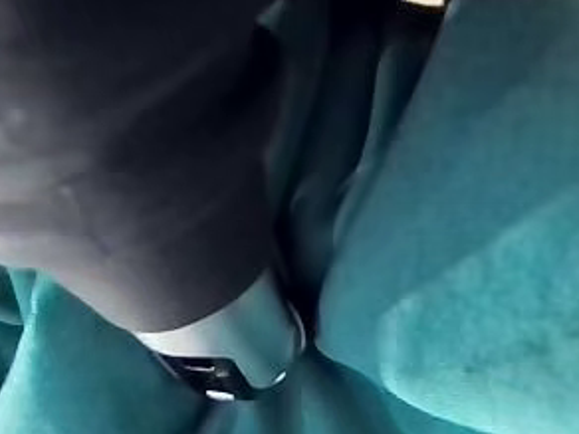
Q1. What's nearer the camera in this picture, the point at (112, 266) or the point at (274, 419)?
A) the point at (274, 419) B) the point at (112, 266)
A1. B

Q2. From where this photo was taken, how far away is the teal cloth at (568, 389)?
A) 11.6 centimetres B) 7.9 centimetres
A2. B

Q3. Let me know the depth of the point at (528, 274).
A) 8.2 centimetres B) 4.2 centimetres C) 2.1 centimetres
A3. A

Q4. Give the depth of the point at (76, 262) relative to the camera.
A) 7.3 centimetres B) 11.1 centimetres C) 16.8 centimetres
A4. A

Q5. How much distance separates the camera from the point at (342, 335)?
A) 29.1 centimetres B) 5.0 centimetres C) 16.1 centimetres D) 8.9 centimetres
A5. D

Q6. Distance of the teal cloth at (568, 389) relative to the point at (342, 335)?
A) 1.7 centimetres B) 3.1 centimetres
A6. B

